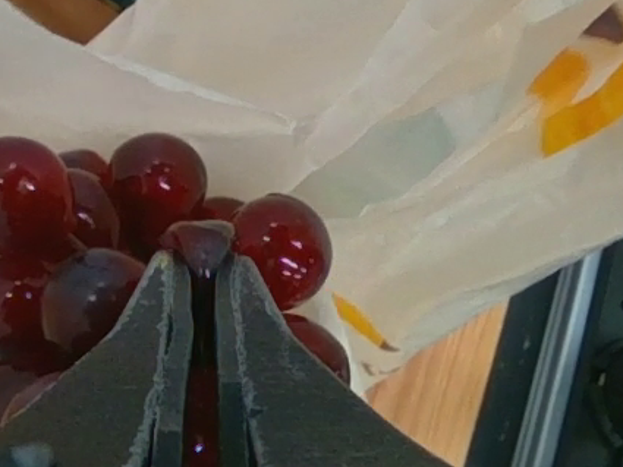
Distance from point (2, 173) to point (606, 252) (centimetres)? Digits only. 48.4
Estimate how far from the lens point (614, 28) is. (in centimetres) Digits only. 13.6
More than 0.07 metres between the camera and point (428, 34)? Yep.
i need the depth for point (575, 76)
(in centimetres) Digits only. 14.8
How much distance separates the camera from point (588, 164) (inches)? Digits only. 6.3
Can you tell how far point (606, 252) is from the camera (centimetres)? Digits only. 57.9
